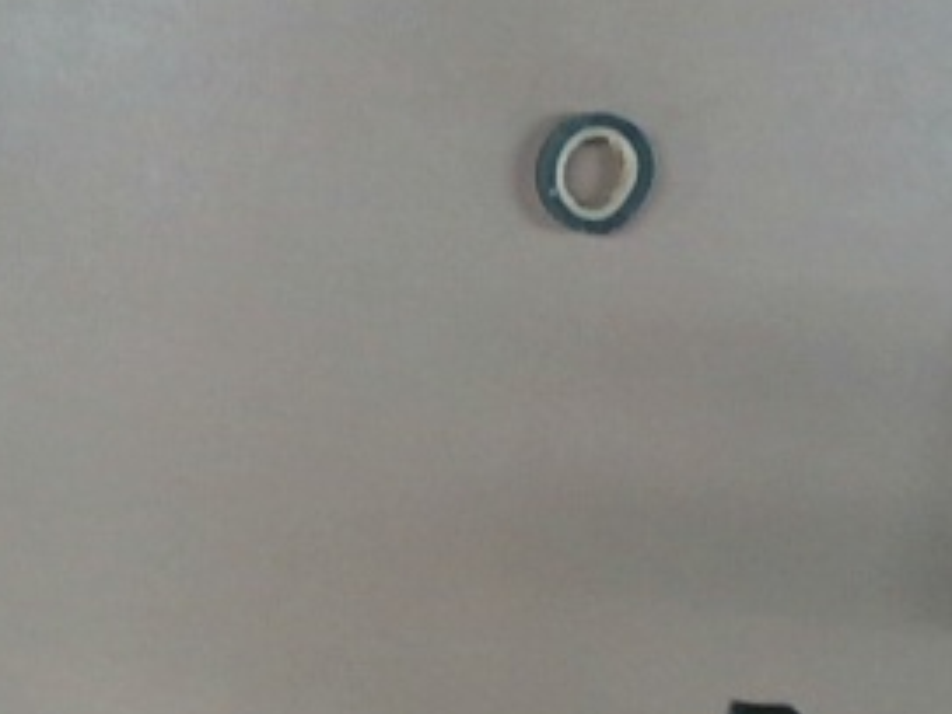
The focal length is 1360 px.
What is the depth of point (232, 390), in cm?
63.1
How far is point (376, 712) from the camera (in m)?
0.650
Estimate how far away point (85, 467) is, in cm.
63.4
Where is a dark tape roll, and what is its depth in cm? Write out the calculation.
Location: (582, 131)
Edge pixels: (595, 113), (595, 232)
Size in pixels = 232 - 113 = 119 px
Real size ~ 5.4 cm
Distance = focal length * real size / size in pixels = 1360 * 5.4 / 119 = 61.7 cm
